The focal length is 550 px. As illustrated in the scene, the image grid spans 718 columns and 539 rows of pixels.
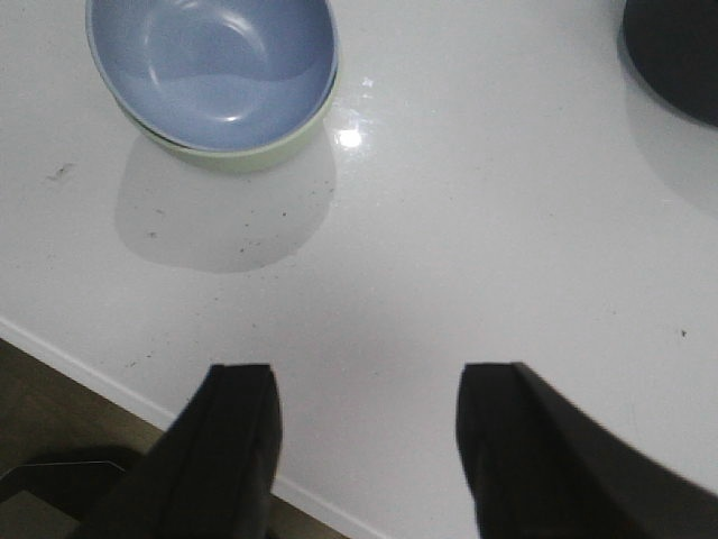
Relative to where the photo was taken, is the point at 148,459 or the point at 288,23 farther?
the point at 288,23

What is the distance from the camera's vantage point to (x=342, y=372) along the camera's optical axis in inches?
12.63

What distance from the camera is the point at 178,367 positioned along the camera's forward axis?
317 mm

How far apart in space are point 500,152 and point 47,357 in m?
0.311

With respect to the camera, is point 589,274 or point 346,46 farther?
point 346,46

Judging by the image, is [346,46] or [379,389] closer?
[379,389]

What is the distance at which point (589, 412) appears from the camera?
32.0 centimetres

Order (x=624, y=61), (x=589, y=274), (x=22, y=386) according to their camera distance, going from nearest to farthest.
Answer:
(x=589, y=274)
(x=624, y=61)
(x=22, y=386)

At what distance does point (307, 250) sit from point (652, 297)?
0.217 m

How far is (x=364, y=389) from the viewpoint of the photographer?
318 mm

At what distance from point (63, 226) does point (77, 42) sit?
144 mm

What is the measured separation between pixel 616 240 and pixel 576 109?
0.335ft

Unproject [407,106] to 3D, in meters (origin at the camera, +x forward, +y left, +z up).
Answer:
(0.391, -0.037, 0.106)

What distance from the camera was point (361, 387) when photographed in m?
0.318

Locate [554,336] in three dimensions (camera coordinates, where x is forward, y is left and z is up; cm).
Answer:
(33.6, -12.1, -4.8)

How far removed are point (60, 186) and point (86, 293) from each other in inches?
2.99

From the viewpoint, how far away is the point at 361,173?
1.211 feet

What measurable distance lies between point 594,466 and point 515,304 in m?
0.271

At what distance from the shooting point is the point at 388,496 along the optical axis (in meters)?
0.298

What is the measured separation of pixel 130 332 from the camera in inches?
12.70

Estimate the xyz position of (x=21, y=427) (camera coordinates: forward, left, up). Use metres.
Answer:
(0.918, 0.549, -0.281)

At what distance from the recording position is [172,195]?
35.6 cm

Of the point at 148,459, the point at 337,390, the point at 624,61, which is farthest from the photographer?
the point at 624,61
